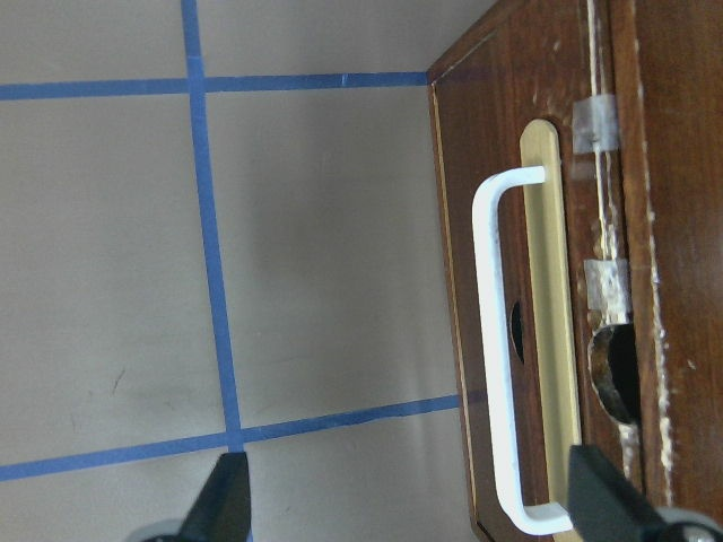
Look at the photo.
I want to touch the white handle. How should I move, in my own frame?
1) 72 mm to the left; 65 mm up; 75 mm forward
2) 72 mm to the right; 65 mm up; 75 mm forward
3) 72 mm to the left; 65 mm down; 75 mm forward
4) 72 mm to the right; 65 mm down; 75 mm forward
4
